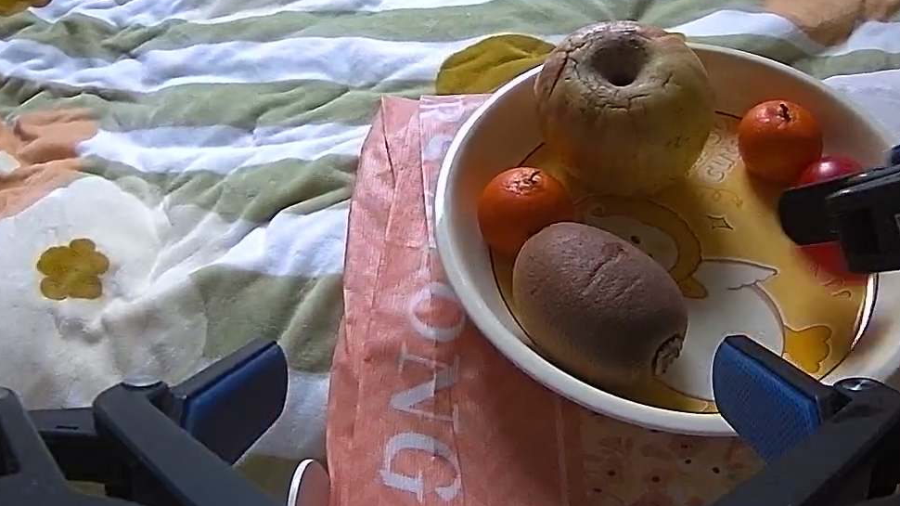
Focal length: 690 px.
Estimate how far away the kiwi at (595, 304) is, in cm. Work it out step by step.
Physical size ≈ 6.4 cm
Endpoints: (519, 252), (674, 359)
Apparent size = √((674 - 519)² + (359 - 252)²) = 188 px
Distance from the camera = focal length · physical size / apparent size = 690 · 6.4 / 188 = 23.5 cm
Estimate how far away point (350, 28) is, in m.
0.774
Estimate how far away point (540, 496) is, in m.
0.210
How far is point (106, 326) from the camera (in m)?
0.483
